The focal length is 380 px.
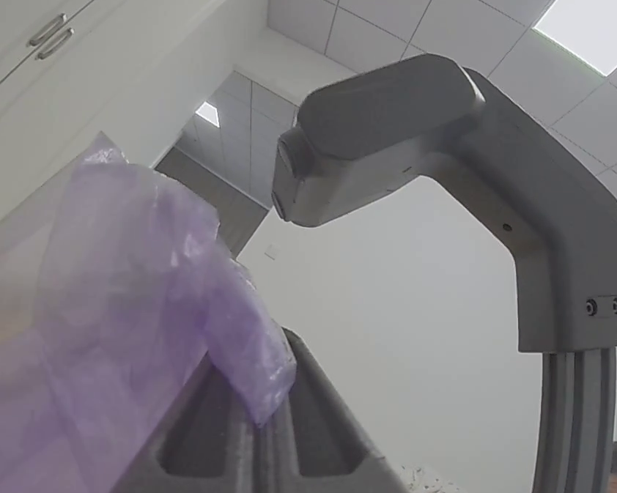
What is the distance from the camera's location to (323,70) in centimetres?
293.4

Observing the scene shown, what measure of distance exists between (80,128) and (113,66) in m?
0.214

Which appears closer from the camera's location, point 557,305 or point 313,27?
point 557,305

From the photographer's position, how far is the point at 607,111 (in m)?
2.044

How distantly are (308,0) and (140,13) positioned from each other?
81.67 inches

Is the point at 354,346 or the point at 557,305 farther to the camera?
the point at 354,346

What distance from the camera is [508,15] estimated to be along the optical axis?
182.9 centimetres

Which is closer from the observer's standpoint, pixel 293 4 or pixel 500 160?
pixel 500 160

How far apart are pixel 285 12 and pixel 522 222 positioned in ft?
10.254

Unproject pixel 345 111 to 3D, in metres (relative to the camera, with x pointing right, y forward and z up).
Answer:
(0.015, 0.143, 0.052)

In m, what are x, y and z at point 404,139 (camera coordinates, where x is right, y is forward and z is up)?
(0.039, 0.147, 0.041)

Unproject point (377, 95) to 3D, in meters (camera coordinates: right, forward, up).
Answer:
(0.029, 0.147, 0.060)

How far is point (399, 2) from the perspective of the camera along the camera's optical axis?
83.38 inches

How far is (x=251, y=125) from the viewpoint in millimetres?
4847

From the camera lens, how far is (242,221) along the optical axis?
717.6cm

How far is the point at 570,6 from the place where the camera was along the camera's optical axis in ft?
5.202

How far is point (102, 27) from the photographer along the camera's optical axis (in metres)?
0.760

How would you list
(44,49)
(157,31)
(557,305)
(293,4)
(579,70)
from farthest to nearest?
(293,4)
(579,70)
(157,31)
(44,49)
(557,305)

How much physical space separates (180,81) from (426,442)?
2.902 metres

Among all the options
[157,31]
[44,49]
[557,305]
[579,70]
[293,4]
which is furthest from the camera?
[293,4]

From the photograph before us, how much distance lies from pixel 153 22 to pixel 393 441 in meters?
2.616

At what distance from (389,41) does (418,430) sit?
104.51 inches

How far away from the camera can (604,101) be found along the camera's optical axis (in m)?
1.992
